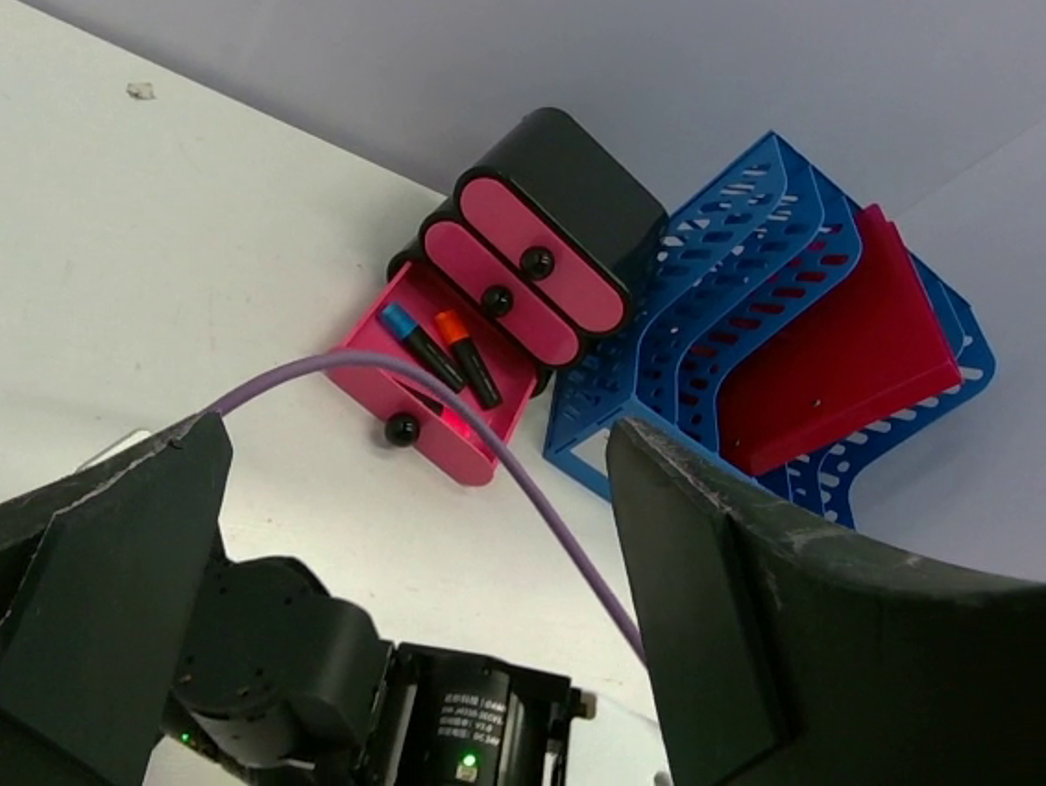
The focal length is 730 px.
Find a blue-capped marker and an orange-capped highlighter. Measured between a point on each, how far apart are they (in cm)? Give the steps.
Blue-capped marker: pixel (394, 319), depth ≈ 68.0 cm
Orange-capped highlighter: pixel (451, 331), depth ≈ 70.9 cm
Offset in the image plane ≈ 5.5 cm
Depth offset = 70.9 − 68.0 = 2.9 cm
Distance = √(offset in the image plane² + depth offset²) = √(5.5² + 2.9²) = 6.2 cm
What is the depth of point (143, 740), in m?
0.110
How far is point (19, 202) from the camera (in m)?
0.553
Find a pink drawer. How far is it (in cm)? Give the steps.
Pixel: (451, 248)
Edges: (429, 227), (573, 359)
Apparent size = √((573 − 429)² + (359 − 227)²) = 195 px
Actual size ≈ 18.2 cm
Depth = focal length × actual size ÷ apparent size = 730 × 18.2 ÷ 195 = 68.1 cm
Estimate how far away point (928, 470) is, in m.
0.841
